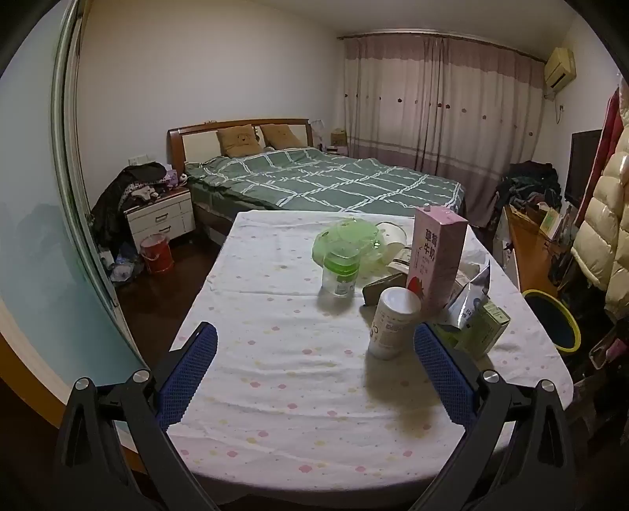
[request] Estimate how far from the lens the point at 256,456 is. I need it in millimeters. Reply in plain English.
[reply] From the lens, the point at 256,456 is about 167 millimeters away.
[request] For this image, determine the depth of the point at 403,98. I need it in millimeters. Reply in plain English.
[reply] The camera is separated from the point at 403,98 by 2579 millimeters.
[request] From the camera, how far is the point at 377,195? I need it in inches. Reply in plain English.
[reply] The depth of the point at 377,195 is 56.0 inches.
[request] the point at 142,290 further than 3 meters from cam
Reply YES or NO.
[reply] NO
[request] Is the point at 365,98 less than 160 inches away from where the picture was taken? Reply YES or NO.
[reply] YES
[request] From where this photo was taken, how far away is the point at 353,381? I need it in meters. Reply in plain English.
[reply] The distance from the camera to the point at 353,381 is 0.247 meters.
